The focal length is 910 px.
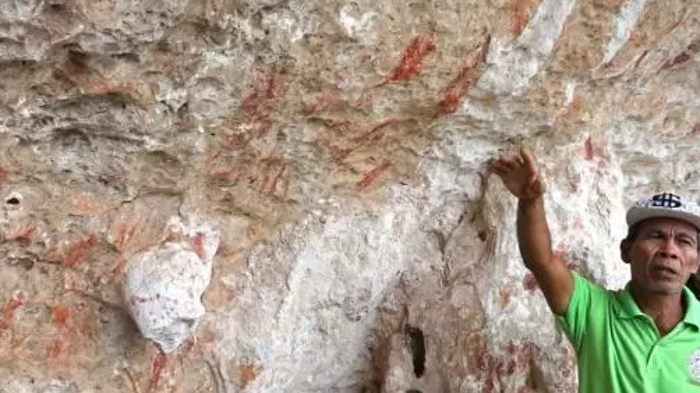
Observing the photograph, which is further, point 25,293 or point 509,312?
point 509,312

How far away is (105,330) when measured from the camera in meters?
2.04

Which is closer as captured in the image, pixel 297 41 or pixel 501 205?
pixel 297 41

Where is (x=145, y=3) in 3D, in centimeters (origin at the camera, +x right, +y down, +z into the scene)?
(-39, -37, 171)

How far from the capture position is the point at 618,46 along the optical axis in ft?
8.16

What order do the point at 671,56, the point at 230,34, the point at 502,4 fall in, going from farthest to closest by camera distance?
the point at 671,56 → the point at 502,4 → the point at 230,34

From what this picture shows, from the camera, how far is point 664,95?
2855 millimetres

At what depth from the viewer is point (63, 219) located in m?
1.92

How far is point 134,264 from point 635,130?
1652 millimetres

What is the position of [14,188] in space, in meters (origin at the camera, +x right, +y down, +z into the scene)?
(-0.70, -0.02, 1.83)

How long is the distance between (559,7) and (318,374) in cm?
114

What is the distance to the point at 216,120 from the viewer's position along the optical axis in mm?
1986

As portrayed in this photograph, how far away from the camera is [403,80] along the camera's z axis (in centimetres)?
217

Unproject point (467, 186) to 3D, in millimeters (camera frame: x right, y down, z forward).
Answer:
(321, -29, 2538)

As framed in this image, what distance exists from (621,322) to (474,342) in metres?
0.49

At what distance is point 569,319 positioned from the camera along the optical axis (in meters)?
2.07

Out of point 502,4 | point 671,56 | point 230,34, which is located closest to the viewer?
point 230,34

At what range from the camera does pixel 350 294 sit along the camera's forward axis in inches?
95.7

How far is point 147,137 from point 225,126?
0.19 m

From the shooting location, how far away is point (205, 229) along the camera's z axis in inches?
83.8

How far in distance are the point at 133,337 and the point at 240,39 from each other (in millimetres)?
733

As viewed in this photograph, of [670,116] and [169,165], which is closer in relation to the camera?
[169,165]

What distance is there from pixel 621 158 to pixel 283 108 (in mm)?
1290
